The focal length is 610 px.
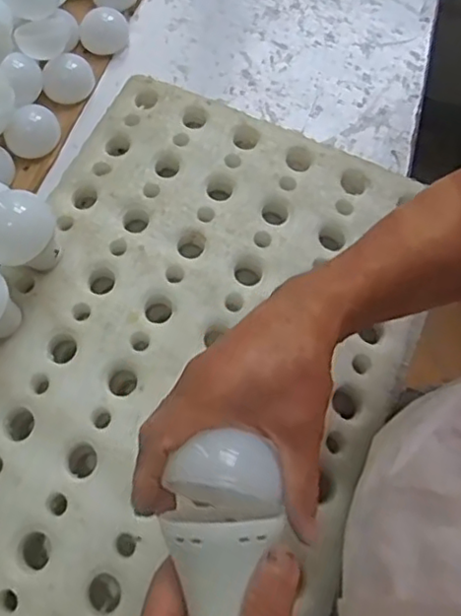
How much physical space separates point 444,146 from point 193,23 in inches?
39.57

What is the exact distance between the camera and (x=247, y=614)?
329mm

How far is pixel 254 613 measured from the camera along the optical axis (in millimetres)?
328

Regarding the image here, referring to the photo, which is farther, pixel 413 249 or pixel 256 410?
pixel 413 249

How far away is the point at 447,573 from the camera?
0.349 metres

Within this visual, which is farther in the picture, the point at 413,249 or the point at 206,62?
the point at 206,62

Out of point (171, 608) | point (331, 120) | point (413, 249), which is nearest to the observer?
point (171, 608)

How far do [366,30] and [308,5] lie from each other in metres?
0.088

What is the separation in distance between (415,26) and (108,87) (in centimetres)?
43.4

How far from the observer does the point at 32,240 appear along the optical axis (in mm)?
515

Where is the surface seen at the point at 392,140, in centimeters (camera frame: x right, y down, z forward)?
(19.9, -20.9, 74.6)

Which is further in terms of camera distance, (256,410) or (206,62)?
(206,62)

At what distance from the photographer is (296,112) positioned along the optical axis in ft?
2.441

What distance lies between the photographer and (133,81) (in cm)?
65.7

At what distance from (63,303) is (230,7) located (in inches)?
19.16

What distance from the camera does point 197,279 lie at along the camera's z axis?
1.955ft

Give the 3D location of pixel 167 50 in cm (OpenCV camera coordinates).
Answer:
(-8.2, -34.0, 75.3)

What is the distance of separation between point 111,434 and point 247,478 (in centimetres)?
22.1

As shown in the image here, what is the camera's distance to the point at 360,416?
0.576 meters

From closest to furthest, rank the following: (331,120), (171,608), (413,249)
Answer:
1. (171,608)
2. (413,249)
3. (331,120)

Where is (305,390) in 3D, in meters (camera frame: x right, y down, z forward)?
(0.039, 0.040, 0.364)

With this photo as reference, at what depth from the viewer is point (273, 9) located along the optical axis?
0.792 metres

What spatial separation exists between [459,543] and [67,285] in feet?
1.226
